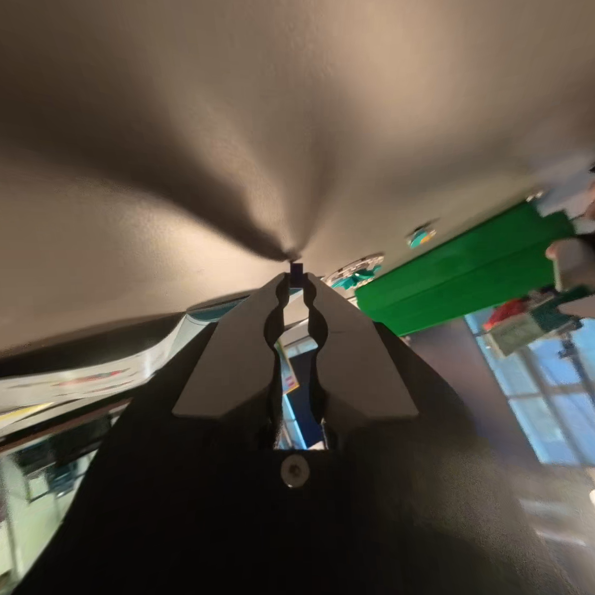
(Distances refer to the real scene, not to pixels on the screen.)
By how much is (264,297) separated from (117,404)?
2269 mm

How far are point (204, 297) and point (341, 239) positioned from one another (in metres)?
0.087

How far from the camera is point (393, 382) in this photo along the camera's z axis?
7.2 centimetres

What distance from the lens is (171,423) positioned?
0.063 metres

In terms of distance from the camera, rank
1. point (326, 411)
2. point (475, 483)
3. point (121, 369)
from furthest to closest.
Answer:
point (121, 369) → point (326, 411) → point (475, 483)

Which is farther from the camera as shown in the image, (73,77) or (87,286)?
(87,286)

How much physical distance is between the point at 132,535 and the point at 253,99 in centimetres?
8.0

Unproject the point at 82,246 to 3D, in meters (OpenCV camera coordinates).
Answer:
(-0.056, -0.013, 0.065)

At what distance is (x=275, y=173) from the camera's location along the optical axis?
69 millimetres

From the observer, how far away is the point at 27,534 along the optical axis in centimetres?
387.5

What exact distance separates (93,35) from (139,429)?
7.3cm

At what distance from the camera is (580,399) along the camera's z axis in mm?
2151

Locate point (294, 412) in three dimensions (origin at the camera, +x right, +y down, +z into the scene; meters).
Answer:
(-0.024, 0.948, 2.061)

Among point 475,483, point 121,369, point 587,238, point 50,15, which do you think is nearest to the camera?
point 50,15

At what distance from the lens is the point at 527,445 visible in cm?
126.7

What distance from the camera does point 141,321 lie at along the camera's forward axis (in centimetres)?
14.0

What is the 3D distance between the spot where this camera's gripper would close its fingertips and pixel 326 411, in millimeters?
94

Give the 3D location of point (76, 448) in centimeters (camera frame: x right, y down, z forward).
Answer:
(-206.7, 141.3, 233.0)

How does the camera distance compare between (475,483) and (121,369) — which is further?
(121,369)

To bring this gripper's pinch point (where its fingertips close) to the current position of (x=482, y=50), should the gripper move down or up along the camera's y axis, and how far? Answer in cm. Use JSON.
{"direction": "up", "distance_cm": 4.4}

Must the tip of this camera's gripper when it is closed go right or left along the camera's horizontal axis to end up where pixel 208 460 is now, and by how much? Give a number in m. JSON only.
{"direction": "left", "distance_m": 0.018}

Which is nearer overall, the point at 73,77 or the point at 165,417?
the point at 73,77

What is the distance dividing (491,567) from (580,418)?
338.2 centimetres

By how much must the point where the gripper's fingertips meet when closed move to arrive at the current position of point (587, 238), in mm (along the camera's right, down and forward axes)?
(232, -33, 46)

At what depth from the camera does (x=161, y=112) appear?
0.042 m

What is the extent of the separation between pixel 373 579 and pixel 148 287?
109 mm

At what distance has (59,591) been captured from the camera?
3.7 centimetres
